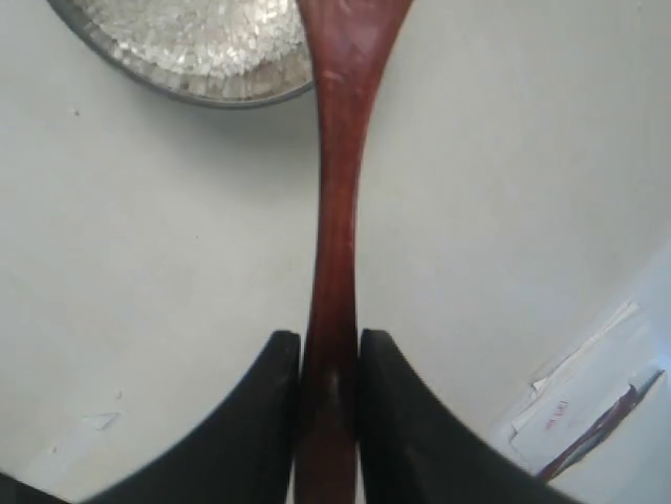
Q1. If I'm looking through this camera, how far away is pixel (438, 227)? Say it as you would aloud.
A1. thirty-seven centimetres

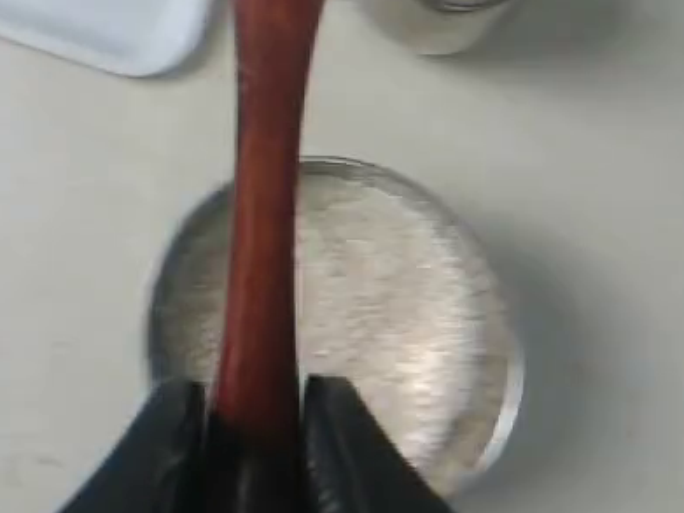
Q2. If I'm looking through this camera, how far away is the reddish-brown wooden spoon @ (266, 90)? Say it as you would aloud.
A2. ten centimetres

